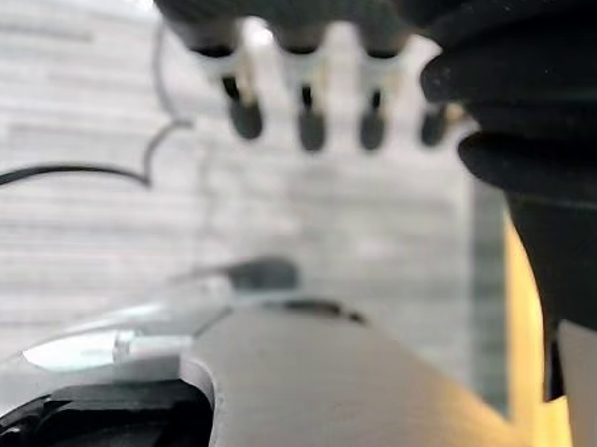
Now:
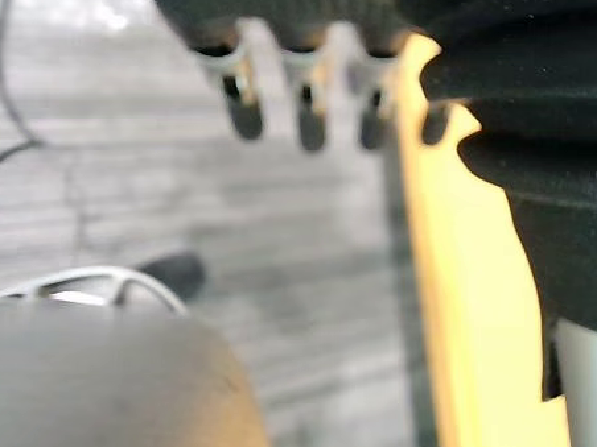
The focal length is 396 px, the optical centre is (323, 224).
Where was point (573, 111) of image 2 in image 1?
on the gripper
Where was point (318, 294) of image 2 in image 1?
[400, 312]
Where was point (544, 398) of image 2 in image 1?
on the gripper
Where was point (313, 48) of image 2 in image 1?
on the gripper
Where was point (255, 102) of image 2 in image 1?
on the gripper
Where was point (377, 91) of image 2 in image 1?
on the gripper
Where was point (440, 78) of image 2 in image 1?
on the gripper
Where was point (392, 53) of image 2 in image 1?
on the gripper
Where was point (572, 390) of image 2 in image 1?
on the gripper
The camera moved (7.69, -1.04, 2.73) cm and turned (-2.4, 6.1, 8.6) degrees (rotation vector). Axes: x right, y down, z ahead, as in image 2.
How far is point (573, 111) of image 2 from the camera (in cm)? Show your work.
In image 1: it moves with the camera, so can't triangulate
Depth by eye ~ 6.0 cm
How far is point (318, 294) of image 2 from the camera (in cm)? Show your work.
In image 1: (400, 312)
Lens distortion: small
Corrected for the turn = (400, 312) rotated by (2.4, -6.1, -8.6) degrees = (367, 284)
Parallax in x = 367 - 318 = 49 px
Pixels from centre = 367 - 323 = 44 px
Depth = (focal length * move right - pixels from centre * move ahead) / parallax = (396 * 7.69 - 44 * 2.73) / 49 = (3045.24 - 120.12) / 49 = 2925.12 / 49 = 59.7 cm
